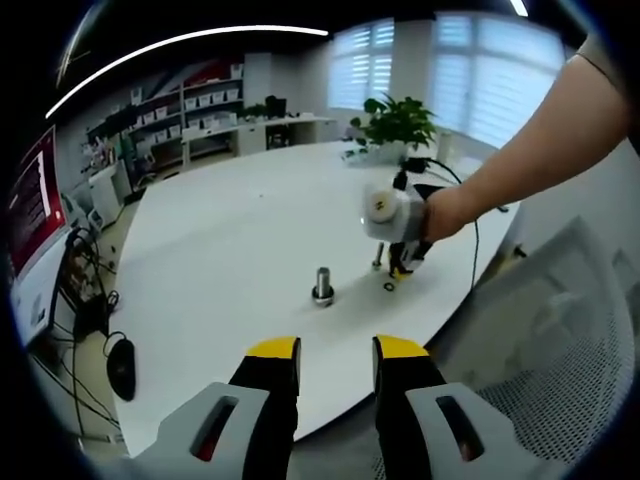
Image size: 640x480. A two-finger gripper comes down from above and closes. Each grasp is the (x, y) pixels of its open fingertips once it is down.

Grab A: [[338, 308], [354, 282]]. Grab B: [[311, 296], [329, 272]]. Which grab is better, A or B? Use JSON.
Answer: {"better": "B", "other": "misses"}

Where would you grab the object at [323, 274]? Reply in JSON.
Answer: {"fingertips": [[310, 287], [335, 284]]}

